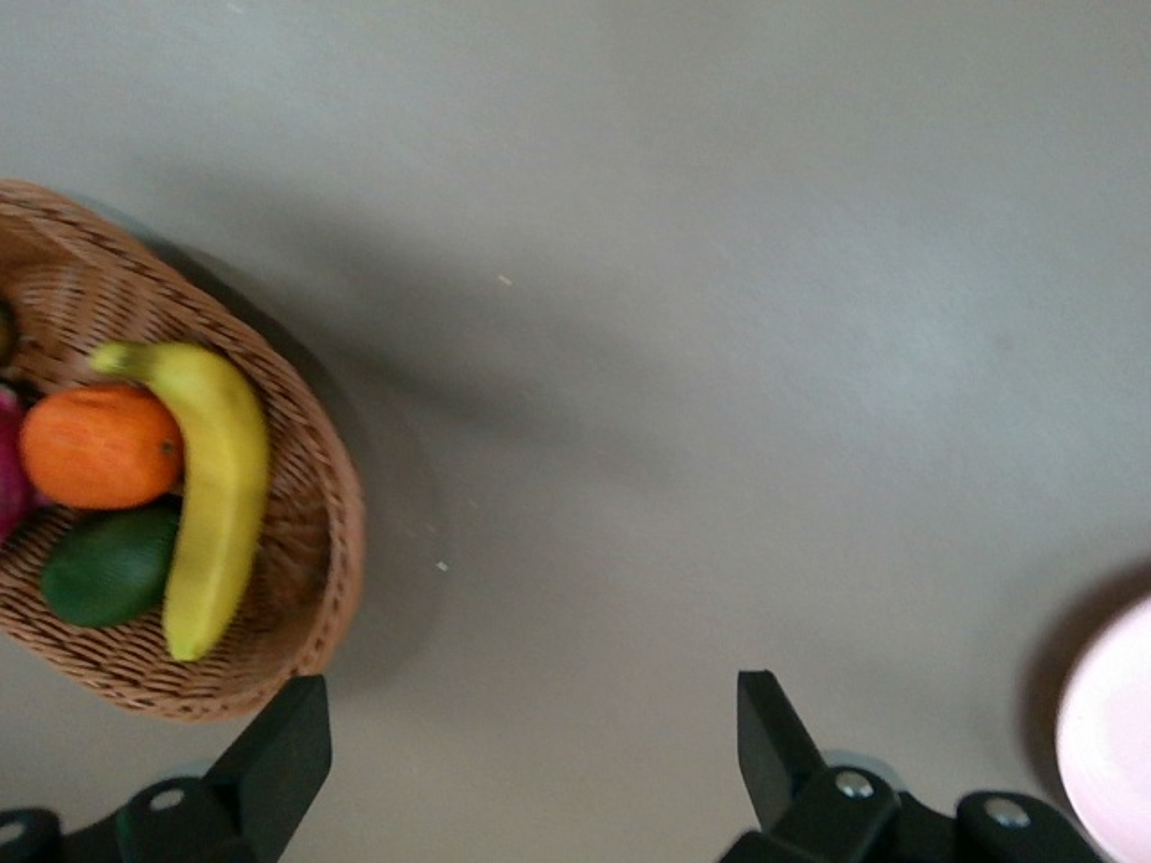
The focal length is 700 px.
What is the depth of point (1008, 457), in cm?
37.8
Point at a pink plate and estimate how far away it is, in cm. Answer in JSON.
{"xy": [1105, 711], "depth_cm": 38.4}
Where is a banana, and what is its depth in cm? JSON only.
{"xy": [213, 403], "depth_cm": 36.4}
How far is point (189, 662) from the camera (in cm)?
41.8
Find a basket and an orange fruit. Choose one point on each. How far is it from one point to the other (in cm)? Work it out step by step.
Basket: pixel (81, 286), depth ≈ 41.6 cm
Orange fruit: pixel (101, 448), depth ≈ 36.8 cm
Offset in the image plane ≈ 10.7 cm
Depth offset = 41.6 − 36.8 = 4.8 cm
Distance = √(offset in the image plane² + depth offset²) = √(10.7² + 4.8²) = 11.7 cm
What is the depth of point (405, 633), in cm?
44.8
